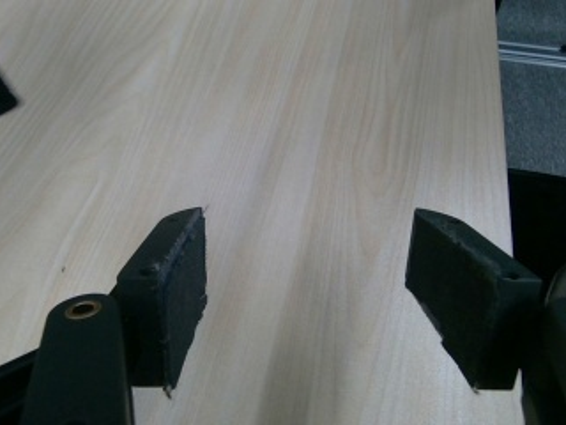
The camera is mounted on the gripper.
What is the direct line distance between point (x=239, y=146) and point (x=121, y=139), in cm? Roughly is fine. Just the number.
8
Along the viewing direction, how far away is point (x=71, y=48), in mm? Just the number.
285
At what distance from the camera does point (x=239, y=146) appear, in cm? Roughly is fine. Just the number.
23
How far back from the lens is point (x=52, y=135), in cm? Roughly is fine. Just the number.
24
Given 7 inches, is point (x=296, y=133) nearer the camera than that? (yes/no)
No
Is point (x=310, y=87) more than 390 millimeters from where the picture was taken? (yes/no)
No
